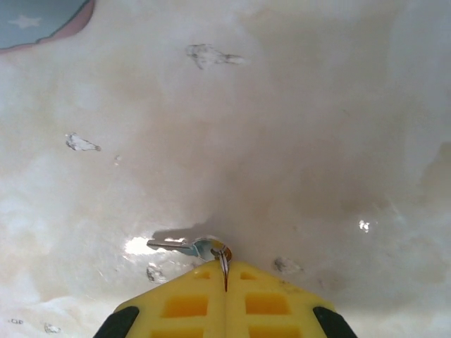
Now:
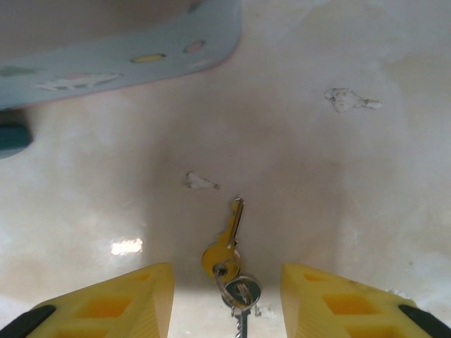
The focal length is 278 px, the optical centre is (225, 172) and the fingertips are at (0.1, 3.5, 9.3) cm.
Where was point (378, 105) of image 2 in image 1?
[240, 60]
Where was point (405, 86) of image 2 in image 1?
[264, 39]
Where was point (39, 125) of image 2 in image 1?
out of view
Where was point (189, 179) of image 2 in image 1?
[72, 141]
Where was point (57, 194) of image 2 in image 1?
out of view
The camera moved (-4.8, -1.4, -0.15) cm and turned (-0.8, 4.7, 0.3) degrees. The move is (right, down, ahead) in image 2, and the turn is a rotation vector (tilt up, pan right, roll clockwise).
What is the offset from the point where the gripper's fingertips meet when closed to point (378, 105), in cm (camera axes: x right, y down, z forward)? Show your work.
Match in image 1: (240, 60)
Lens distortion: small
Corrected for the turn = (240, 60) rotated by (0.8, -4.7, -0.3) degrees = (217, 56)
Shift in x = 217 − 378 = -161 px
Pixels from centre = 217 − 225 = -8 px
Depth = (focal length × move right − pixels from centre × move ahead) ÷ shift = (278 × (-4.8) − (-8) × (-0.15)) ÷ (-161) = (-1334.4 − 1.2) ÷ (-161) = -1335.6 ÷ (-161) = 8.3 cm
Right of the camera = (x − centre x) × depth ÷ focal length = (378 − 225) × 8.3 ÷ 278 = 4.6 cm
Down from the camera = (y − centre y) × depth ÷ focal length = (105 − 172) × 8.3 ÷ 278 = -2.0 cm
From the fingertips = (right, down, depth) − fingertips = (4.6, -2.0, 8.3) − (0.1, 3.5, 9.3) = (4.5, -5.5, -1.0) cm
Would closing now pinch that exact spot? no
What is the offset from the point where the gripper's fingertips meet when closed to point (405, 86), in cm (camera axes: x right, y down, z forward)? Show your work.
Match in image 1: (264, 39)
Lens distortion: small
Corrected for the turn = (264, 39) rotated by (0.8, -4.7, -0.3) degrees = (240, 35)
Shift in x = 240 − 405 = -165 px
Pixels from centre = 240 − 225 = 15 px
Depth = (focal length × move right − pixels from centre × move ahead) ÷ shift = (278 × (-4.8) − 15 × (-0.15)) ÷ (-165) = (-1334.4 − (-2.25)) ÷ (-165) = -1332.15 ÷ (-165) = 8.1 cm
Right of the camera = (x − centre x) × depth ÷ focal length = (405 − 225) × 8.1 ÷ 278 = 5.2 cm
Down from the camera = (y − centre y) × depth ÷ focal length = (86 − 172) × 8.1 ÷ 278 = -2.5 cm
From the fingertips = (right, down, depth) − fingertips = (5.2, -2.5, 8.1) − (0.1, 3.5, 9.3) = (5.1, -6.0, -1.2) cm
Would closing now pinch that exact spot? no
